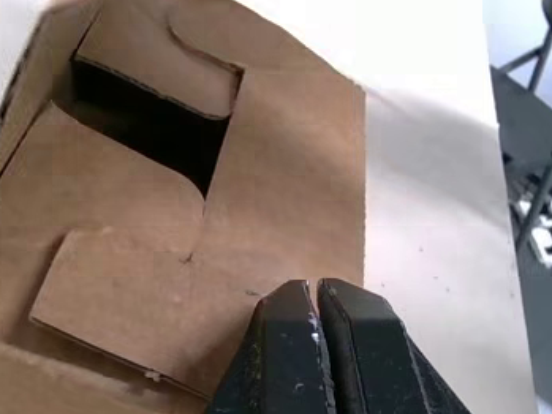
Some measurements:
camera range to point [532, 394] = 23.4 centimetres
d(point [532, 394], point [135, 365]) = 19.5 centimetres
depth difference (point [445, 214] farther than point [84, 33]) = 16.6 centimetres
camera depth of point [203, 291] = 9.7 centimetres
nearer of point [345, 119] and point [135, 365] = point [135, 365]
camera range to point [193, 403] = 8.8 centimetres
